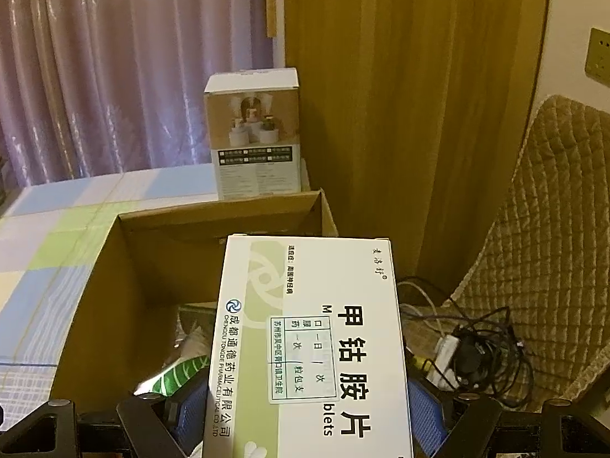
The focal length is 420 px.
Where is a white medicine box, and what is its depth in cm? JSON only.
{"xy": [310, 349], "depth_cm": 13.3}
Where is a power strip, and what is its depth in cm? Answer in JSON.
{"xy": [445, 359], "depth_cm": 67.9}
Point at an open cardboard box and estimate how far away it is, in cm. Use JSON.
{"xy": [100, 316], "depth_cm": 31.8}
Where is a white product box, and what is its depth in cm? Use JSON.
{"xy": [255, 139], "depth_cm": 56.1}
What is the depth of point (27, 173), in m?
1.436
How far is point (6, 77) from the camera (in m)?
1.155
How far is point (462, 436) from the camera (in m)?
0.076
